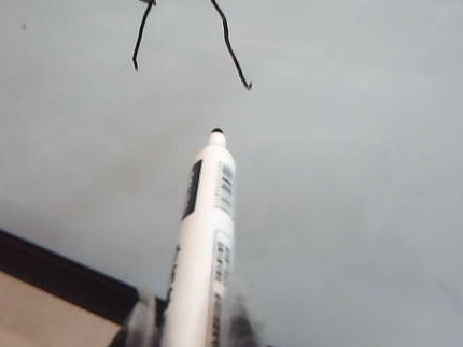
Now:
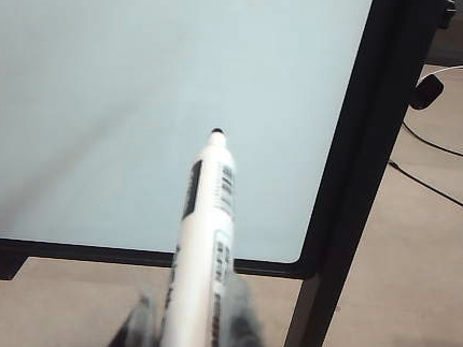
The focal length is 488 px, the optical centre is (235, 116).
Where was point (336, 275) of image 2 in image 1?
out of view
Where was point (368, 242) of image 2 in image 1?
out of view
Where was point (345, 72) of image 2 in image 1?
out of view
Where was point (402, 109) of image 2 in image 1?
out of view
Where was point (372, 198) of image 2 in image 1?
out of view
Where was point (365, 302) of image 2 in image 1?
out of view
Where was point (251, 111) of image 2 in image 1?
out of view
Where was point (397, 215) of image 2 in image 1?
out of view
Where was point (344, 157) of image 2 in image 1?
out of view
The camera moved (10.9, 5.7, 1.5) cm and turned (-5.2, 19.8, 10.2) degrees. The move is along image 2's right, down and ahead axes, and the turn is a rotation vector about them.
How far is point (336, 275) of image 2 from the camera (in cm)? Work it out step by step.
Match in image 1: out of view, so can't triangulate
Depth ~ 37.4 cm
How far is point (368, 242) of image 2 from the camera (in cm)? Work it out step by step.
Match in image 1: out of view, so can't triangulate
Depth ~ 138.4 cm
